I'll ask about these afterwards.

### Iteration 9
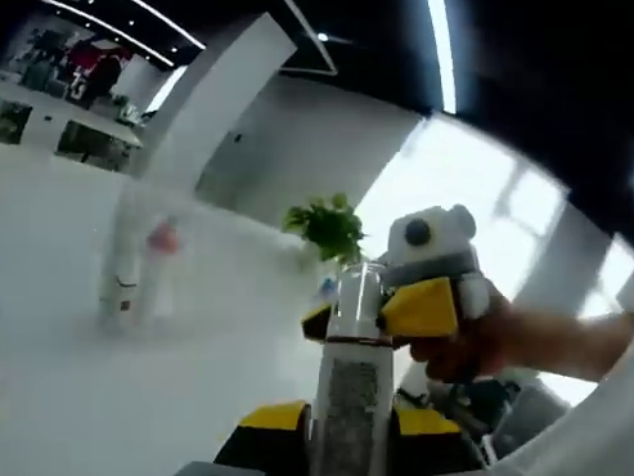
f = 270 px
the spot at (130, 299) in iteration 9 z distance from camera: 269 millimetres

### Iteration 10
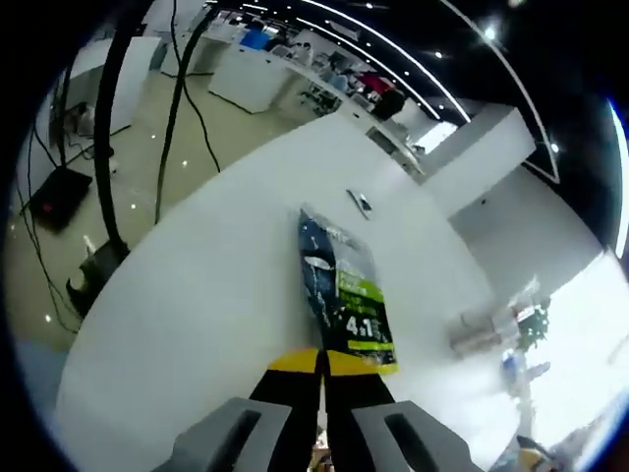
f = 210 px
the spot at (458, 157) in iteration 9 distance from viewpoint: 2379 millimetres
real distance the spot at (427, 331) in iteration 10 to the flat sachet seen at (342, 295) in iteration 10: 169 millimetres
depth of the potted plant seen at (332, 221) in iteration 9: 1162 millimetres
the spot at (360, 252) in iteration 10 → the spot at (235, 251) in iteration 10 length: 144 millimetres
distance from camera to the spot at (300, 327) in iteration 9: 633 millimetres
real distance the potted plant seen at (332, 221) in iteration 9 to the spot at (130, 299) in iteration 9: 949 millimetres
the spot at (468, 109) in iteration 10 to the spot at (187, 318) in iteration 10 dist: 5422 millimetres
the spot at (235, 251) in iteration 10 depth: 147 millimetres
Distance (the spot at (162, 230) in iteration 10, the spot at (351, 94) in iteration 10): 4533 millimetres
